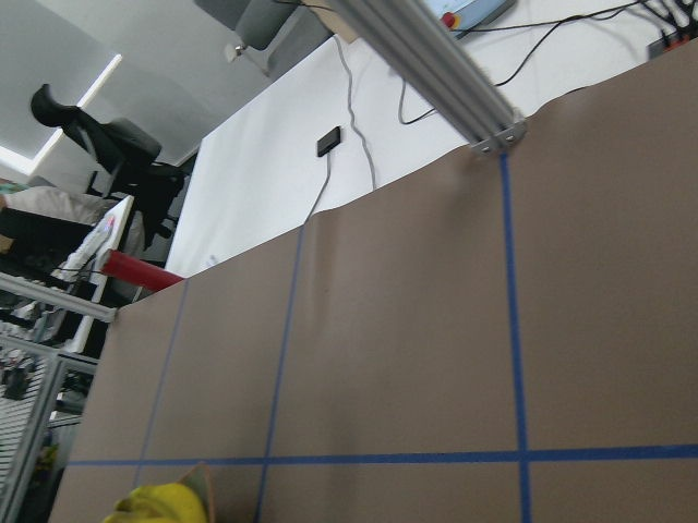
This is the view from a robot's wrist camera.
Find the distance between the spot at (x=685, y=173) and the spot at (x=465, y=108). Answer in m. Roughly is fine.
approximately 0.22 meters
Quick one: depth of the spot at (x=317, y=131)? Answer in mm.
approximately 1060 millimeters
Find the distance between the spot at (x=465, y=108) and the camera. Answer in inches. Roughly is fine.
approximately 21 inches
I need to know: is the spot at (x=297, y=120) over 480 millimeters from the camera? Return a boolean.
true
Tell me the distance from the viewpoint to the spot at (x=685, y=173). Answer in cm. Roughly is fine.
approximately 46 centimeters
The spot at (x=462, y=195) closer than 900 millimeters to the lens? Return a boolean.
true
